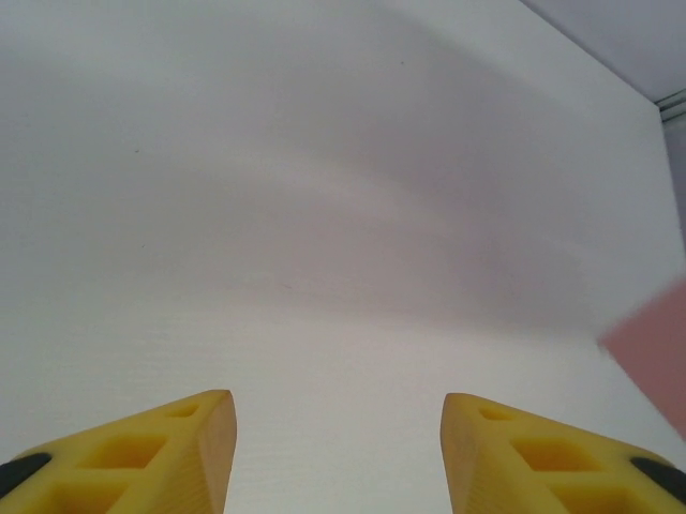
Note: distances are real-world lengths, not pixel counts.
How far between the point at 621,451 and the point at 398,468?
22.1cm

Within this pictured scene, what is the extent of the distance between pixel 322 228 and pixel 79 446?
21.1 centimetres

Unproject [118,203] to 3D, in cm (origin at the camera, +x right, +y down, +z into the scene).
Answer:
(-11.0, -2.7, 20.9)

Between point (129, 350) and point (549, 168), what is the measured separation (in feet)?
1.366

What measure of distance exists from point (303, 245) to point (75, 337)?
0.129 meters

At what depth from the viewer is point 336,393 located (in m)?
0.251

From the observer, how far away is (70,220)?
0.196 metres

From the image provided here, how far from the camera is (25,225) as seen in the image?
0.186 m

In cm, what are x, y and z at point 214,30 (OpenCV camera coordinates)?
(-7.7, -14.0, 25.7)

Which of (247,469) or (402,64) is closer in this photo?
(247,469)

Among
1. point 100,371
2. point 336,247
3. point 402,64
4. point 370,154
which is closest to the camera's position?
point 100,371

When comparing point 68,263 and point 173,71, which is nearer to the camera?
point 68,263

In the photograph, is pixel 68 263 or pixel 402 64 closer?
pixel 68 263

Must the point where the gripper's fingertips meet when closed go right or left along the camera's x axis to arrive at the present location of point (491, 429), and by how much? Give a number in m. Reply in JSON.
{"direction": "right", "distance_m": 0.024}

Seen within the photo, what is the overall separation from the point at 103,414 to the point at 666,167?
739mm

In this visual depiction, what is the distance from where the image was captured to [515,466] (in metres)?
0.062

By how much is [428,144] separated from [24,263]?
280 millimetres

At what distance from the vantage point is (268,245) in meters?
0.248

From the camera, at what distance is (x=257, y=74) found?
267 millimetres

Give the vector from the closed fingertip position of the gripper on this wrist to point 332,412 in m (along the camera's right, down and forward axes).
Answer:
(-0.006, 0.057, 0.154)

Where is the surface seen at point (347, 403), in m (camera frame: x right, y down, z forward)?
(0.005, 0.088, 0.253)

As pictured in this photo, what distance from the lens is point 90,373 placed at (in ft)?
0.617

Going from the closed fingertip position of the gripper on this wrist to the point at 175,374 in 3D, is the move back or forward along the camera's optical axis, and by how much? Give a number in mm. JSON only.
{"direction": "forward", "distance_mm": 114}

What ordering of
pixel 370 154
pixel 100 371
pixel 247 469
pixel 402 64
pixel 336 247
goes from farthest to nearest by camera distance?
pixel 402 64 > pixel 370 154 > pixel 336 247 > pixel 247 469 > pixel 100 371

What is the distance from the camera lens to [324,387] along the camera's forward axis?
0.247 meters

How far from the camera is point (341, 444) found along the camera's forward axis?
0.804ft

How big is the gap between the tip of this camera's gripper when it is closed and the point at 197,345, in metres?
0.143
